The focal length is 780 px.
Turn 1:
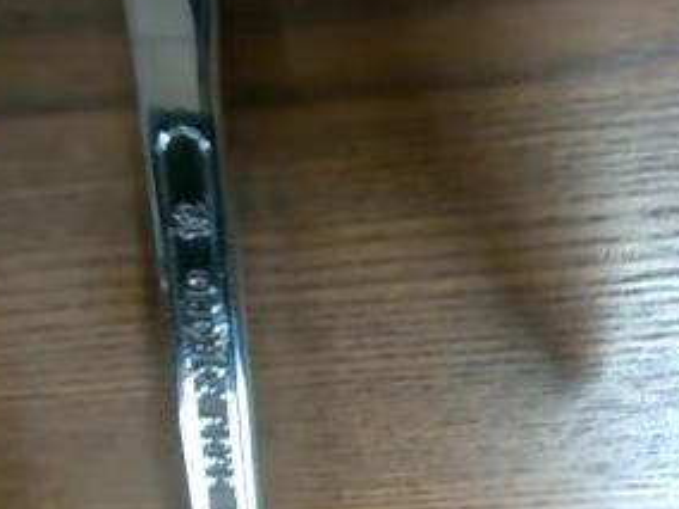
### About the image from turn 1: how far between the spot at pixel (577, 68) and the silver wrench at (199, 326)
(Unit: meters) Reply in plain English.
Around 0.056 metres.

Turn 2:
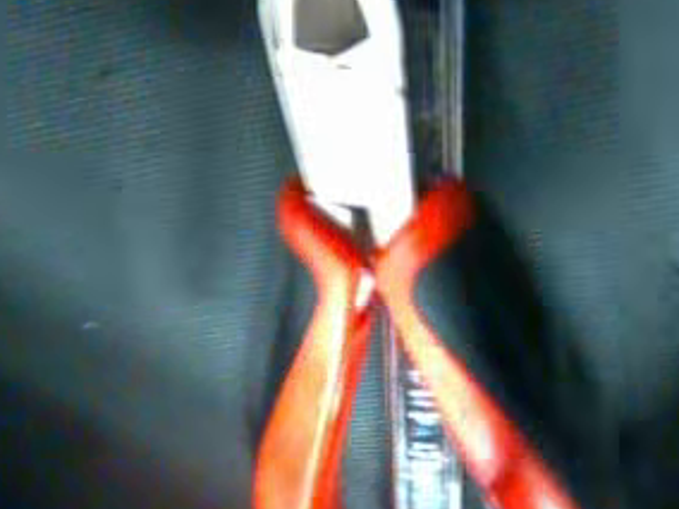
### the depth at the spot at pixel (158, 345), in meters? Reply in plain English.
About 0.119 metres from the camera.

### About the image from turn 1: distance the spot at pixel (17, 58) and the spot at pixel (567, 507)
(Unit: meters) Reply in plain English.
roughly 0.104 metres

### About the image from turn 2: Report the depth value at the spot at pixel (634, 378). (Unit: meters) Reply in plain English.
It's about 0.111 metres away.

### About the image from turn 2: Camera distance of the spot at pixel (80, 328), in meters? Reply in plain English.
It's roughly 0.120 metres from the lens.

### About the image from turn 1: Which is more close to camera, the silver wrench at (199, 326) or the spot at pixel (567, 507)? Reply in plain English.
It's the silver wrench at (199, 326).

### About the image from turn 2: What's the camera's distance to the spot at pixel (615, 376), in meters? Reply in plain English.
Somewhere near 0.111 metres.

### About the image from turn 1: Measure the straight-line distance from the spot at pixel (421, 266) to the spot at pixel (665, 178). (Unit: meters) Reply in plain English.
I get 0.033 metres.

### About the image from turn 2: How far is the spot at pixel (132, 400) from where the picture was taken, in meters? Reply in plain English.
Its depth is about 0.124 metres.

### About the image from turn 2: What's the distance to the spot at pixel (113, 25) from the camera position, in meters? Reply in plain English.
The camera is 0.101 metres from the spot at pixel (113, 25).

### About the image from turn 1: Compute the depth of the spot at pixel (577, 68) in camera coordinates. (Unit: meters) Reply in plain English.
It's 0.093 metres away.

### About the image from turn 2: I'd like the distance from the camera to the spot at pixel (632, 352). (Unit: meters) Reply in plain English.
Roughly 0.110 metres.

